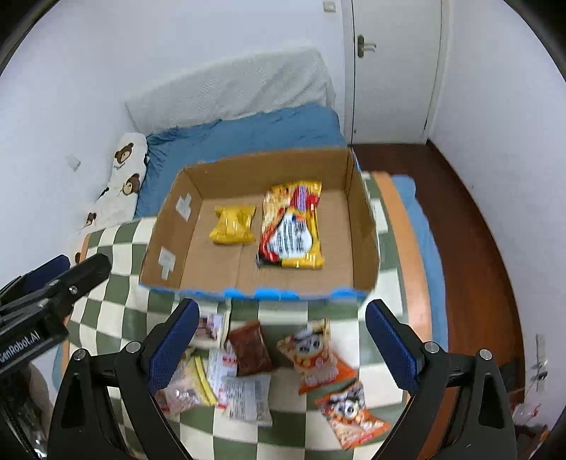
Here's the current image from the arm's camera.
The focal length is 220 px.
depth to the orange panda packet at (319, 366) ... 253mm
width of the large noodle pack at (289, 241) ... 95mm
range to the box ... 396mm
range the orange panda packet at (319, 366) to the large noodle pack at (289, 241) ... 197mm
